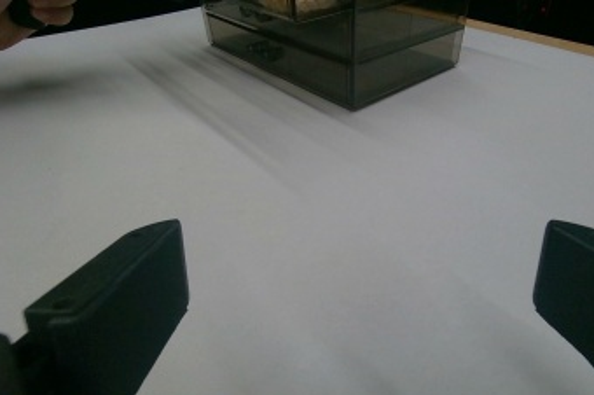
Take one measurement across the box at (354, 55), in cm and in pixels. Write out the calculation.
Real span ~ 22.9 cm
Opposite edges: (227, 55), (458, 55)
Span in the image = 458 - 227 = 231 px
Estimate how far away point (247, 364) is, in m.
0.138
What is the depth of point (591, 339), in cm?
7.6
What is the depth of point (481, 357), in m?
0.136
